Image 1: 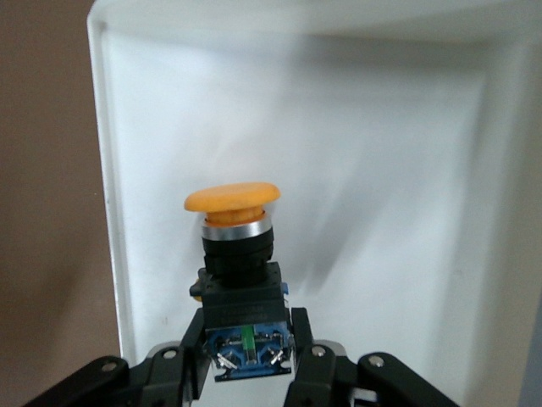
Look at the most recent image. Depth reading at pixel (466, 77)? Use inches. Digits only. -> 6.8
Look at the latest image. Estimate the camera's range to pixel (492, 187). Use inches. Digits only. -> 7.4
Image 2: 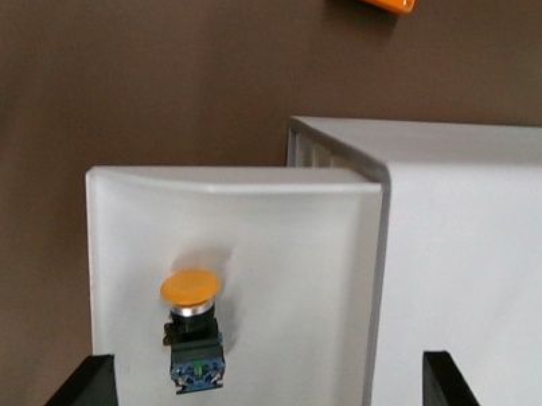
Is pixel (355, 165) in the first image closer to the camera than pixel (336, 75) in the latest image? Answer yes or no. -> yes
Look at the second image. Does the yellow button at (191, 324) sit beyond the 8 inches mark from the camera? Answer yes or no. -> yes
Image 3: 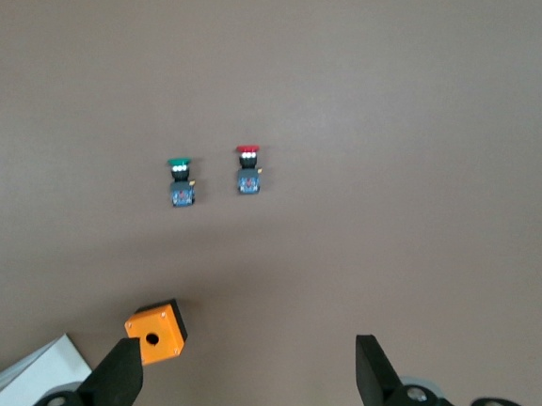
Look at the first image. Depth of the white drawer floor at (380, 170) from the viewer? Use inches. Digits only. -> 7.1
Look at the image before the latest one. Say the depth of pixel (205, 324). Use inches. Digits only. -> 13.6
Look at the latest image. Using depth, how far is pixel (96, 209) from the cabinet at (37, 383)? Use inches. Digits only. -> 11.1
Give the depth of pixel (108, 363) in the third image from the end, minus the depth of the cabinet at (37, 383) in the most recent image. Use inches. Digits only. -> -17.2
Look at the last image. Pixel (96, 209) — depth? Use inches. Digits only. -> 25.1
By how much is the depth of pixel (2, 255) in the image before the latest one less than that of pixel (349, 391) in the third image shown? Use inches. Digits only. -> 4.2
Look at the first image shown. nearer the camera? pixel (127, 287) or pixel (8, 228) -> pixel (127, 287)
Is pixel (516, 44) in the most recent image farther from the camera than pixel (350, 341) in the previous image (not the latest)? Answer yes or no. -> yes
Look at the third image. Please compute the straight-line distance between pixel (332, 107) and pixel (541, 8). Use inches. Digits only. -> 14.8
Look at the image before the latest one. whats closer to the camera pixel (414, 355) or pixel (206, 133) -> pixel (414, 355)
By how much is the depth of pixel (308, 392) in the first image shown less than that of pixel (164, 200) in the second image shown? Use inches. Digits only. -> 10.1
